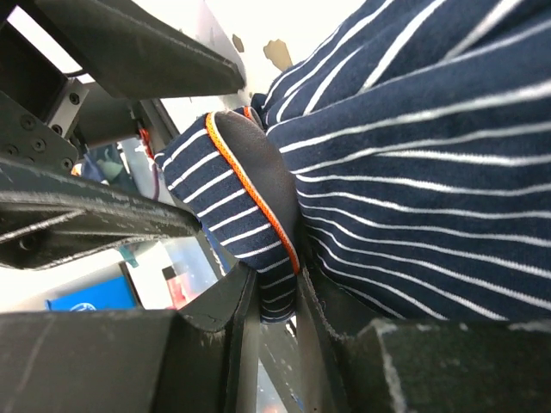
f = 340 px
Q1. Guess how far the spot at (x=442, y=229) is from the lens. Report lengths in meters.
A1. The spot at (x=442, y=229) lies at roughly 0.074 meters from the camera.

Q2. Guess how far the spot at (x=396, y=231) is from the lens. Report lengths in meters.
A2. The spot at (x=396, y=231) lies at roughly 0.083 meters from the camera.

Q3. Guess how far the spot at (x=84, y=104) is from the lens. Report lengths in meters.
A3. The spot at (x=84, y=104) lies at roughly 0.317 meters from the camera.

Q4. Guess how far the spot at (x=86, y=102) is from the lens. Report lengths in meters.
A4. The spot at (x=86, y=102) lies at roughly 0.317 meters from the camera.

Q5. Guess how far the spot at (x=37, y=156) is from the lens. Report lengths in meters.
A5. The spot at (x=37, y=156) lies at roughly 0.148 meters from the camera.

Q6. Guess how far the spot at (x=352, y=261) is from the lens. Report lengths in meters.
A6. The spot at (x=352, y=261) lies at roughly 0.101 meters from the camera.

